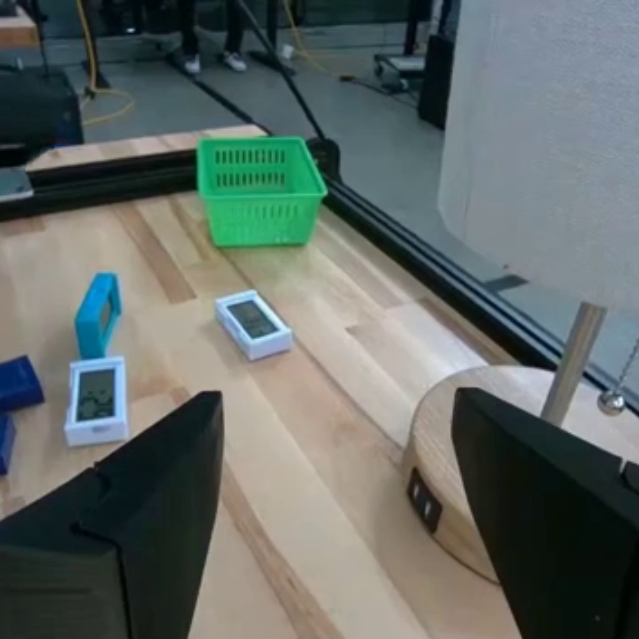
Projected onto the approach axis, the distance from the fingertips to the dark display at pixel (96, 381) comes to 9.6 in.
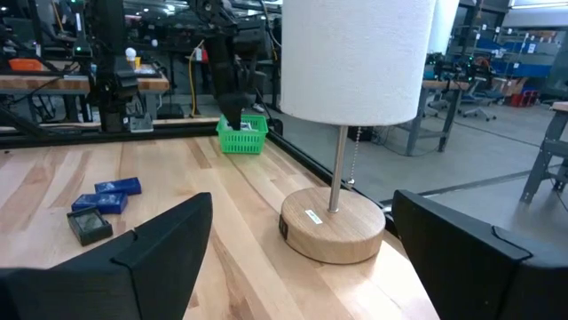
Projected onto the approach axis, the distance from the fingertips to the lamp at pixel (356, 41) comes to 6.9 in.
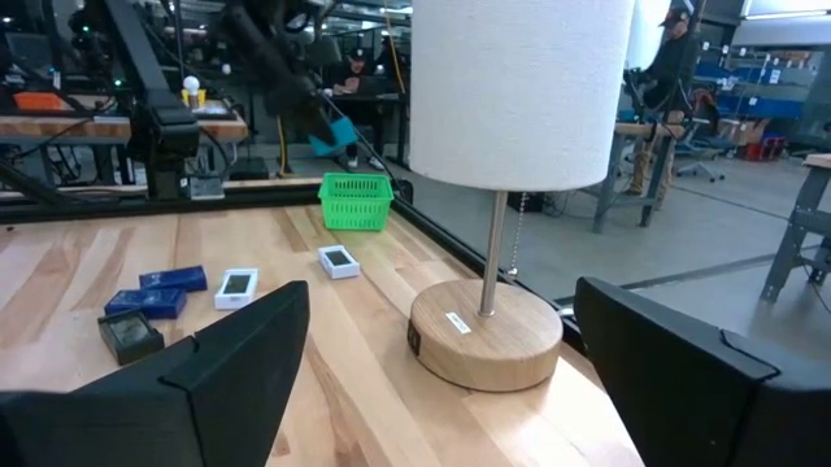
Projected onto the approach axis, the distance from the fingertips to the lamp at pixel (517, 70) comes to 7.0 in.
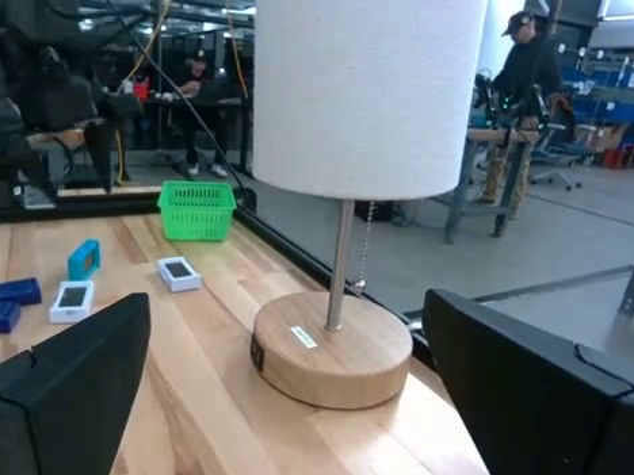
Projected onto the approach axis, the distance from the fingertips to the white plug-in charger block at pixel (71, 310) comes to 11.0 in.
